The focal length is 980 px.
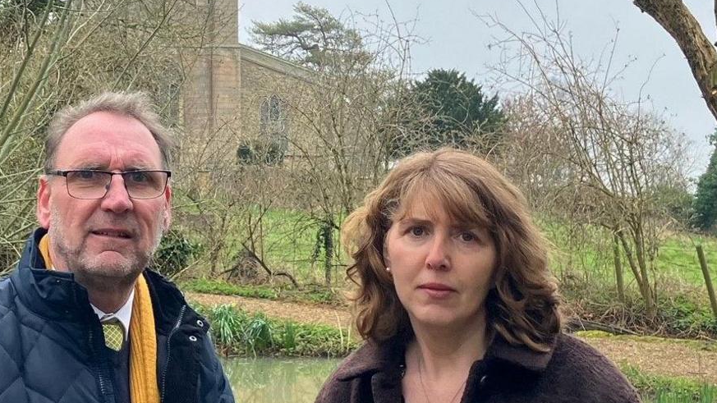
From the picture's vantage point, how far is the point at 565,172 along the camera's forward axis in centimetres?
1446

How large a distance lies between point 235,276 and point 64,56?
12382 mm

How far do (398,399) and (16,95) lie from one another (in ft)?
15.6

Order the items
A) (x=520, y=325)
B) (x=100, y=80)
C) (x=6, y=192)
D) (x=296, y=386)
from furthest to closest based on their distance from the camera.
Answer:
(x=296, y=386)
(x=100, y=80)
(x=6, y=192)
(x=520, y=325)

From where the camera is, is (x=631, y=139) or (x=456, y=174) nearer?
(x=456, y=174)

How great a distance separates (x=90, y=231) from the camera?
1.75 metres

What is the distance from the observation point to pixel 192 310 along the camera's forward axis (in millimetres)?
1991

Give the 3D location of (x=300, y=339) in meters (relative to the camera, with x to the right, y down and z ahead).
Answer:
(-0.77, 1.77, 12.78)

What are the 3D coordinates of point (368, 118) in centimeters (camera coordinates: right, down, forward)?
(14, -138, 1636)

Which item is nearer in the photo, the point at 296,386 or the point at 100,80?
the point at 100,80

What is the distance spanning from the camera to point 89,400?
1.65 metres

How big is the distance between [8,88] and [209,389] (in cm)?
357

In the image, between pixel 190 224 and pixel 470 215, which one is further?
pixel 190 224

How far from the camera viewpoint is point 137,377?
1.75 m

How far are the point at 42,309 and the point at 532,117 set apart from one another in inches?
534

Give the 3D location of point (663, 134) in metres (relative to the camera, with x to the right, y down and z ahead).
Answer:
(4.19, -0.95, 14.07)

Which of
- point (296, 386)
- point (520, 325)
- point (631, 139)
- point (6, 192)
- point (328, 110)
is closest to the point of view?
point (520, 325)

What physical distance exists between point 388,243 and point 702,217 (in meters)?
24.9

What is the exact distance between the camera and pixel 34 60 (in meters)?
5.81

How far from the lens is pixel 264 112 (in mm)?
22468

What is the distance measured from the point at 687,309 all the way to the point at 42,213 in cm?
1369

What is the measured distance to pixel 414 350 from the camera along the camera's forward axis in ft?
6.25

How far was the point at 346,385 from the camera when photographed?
190 centimetres
